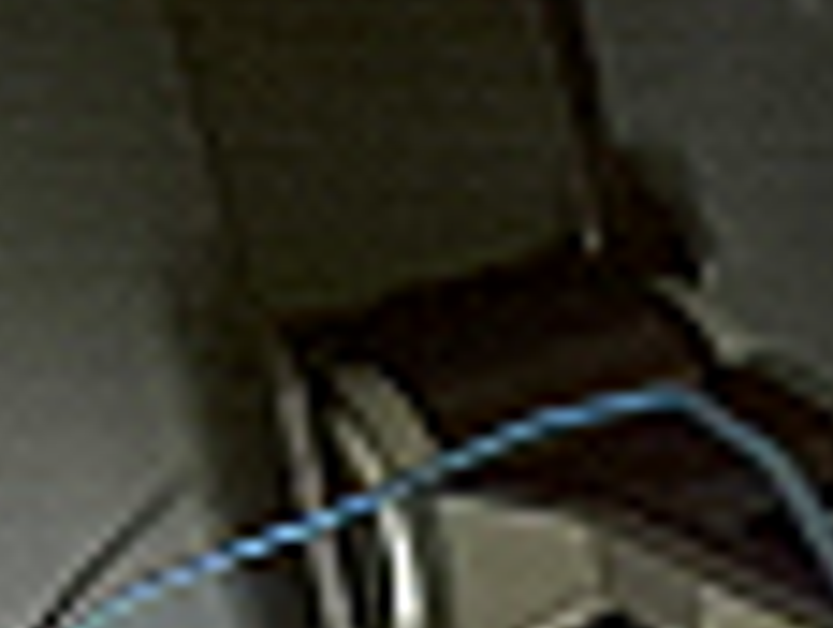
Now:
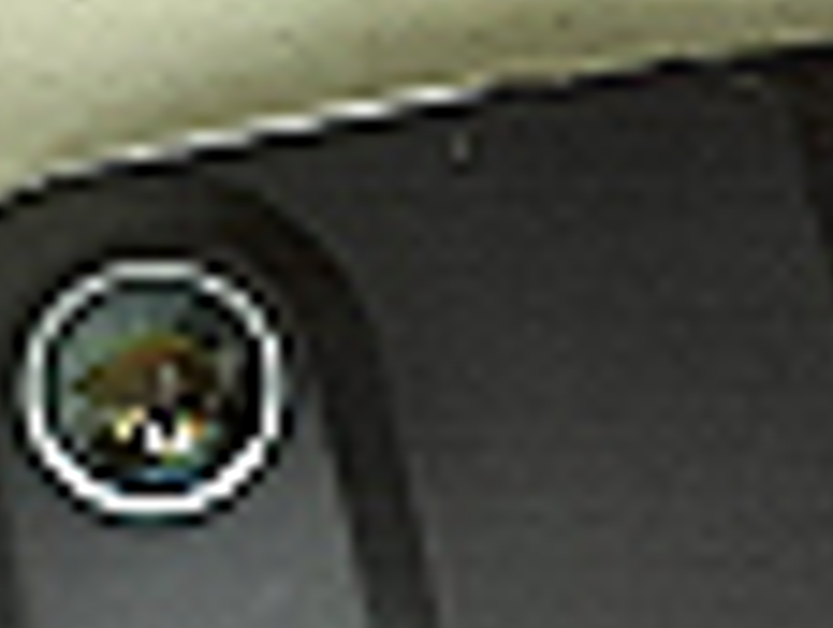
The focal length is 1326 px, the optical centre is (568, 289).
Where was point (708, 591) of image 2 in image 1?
[45, 140]
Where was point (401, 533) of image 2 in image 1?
out of view
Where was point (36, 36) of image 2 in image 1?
out of view
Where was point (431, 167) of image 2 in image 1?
out of view
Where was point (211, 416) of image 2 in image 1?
out of view
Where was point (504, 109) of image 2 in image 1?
out of view
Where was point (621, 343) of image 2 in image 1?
out of view
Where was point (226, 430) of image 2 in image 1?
out of view
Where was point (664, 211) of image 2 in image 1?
out of view
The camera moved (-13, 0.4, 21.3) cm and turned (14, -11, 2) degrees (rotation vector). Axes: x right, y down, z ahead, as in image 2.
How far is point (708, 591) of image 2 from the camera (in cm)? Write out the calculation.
Match in image 1: (45, 140)
Lens distortion: small
With the camera's turn undone = (45, 140) rotated by (-14, 11, -2) degrees = (322, 479)
Shift in x = 322 - 708 = -386 px
Pixels from centre = 322 - 568 = -246 px
Depth = (focal length * move right - pixels from centre * move ahead) / shift = (1326 * (-13) - (-246) * 21.3) / (-386) = (-17238 - (-5239.8)) / (-386) = -11998.2 / (-386) = 31.1 cm
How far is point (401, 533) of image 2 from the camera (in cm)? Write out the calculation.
Match in image 1: out of view, so can't triangulate
Depth by eye ≈ 29.3 cm
